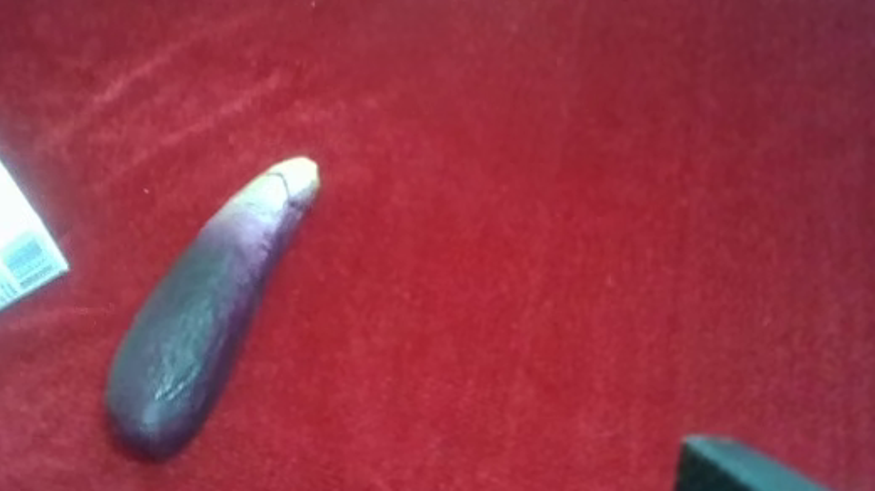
<question>Measure the width of the eggplant at (209,310) from the image. In metres, please.</question>
<answer>Close to 0.040 m.</answer>
